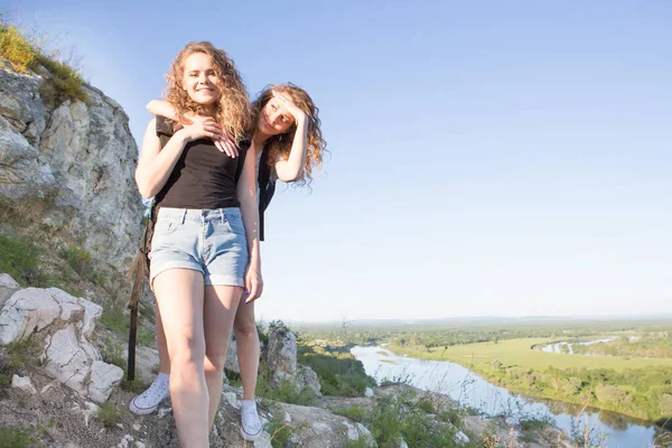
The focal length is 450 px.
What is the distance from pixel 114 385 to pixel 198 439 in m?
1.24

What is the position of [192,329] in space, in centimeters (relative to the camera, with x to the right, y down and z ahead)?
(-76, 56, 234)

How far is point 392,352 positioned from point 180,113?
13.8 meters

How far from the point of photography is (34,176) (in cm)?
727

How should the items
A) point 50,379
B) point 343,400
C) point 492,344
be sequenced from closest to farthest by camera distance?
1. point 50,379
2. point 343,400
3. point 492,344

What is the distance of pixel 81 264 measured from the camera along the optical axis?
23.9ft

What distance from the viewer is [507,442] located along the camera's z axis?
6.80 meters

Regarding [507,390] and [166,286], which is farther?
[507,390]

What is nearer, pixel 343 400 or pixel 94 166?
pixel 343 400

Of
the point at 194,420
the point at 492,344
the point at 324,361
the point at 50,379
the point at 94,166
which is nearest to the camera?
the point at 194,420

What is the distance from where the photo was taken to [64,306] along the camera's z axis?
10.6ft

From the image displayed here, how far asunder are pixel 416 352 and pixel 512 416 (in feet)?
9.53

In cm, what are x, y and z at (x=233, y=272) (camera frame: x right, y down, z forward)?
(-59, 28, 256)

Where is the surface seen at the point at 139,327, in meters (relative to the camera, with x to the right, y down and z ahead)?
(-3.37, 1.78, 7.65)

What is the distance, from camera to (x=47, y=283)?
17.2 feet

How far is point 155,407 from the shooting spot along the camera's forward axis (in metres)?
3.08

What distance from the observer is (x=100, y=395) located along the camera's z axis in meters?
2.96

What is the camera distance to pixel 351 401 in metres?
7.74

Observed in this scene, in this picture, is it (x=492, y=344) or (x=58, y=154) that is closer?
(x=58, y=154)

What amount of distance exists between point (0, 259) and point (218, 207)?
147 inches

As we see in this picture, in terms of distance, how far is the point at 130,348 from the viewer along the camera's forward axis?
3.24 metres

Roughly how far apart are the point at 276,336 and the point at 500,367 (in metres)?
6.08

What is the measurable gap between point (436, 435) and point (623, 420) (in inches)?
680
